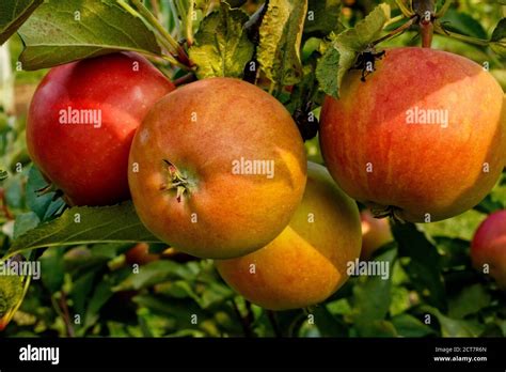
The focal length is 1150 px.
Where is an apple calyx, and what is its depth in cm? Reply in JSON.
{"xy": [175, 181], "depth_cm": 47.2}
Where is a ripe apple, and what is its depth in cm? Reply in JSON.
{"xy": [218, 168], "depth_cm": 47.0}
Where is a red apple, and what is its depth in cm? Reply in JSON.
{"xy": [92, 124], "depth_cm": 51.6}
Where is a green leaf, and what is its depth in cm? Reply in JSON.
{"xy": [87, 229], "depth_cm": 53.2}
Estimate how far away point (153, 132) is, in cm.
47.8
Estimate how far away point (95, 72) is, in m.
0.525
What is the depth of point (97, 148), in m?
0.513
